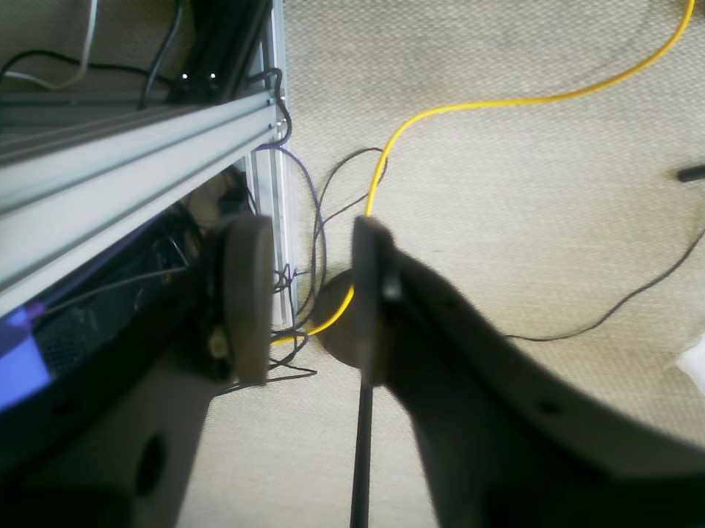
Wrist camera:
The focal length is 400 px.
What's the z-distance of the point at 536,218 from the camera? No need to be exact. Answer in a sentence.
Looking through the camera, the point at 536,218 is about 72 cm away.
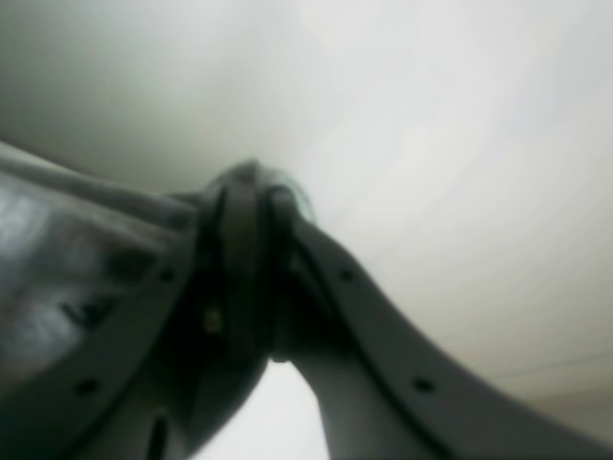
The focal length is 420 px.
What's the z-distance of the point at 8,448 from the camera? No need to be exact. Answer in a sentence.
Looking through the camera, the point at 8,448 is about 4 cm away.
